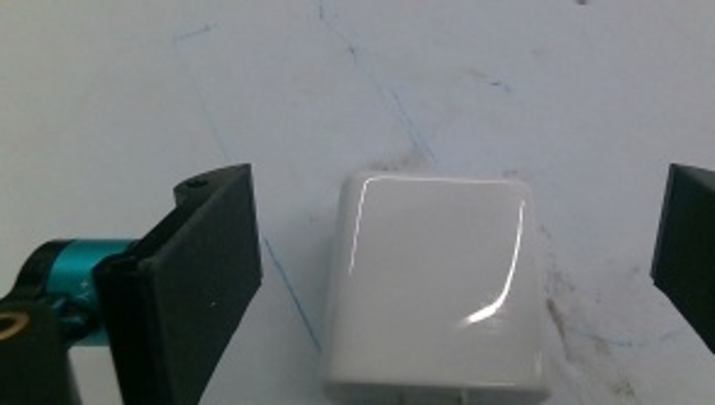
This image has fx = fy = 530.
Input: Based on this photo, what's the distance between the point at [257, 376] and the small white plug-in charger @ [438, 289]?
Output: 0.052 m.
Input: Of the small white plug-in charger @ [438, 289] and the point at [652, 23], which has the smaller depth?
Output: The small white plug-in charger @ [438, 289].
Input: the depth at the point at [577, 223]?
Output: 0.147 m.
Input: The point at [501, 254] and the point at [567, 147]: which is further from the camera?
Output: The point at [567, 147].
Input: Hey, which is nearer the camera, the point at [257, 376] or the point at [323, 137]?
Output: The point at [257, 376].
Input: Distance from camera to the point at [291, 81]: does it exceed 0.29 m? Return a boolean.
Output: False
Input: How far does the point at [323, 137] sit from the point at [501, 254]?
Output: 0.074 m.
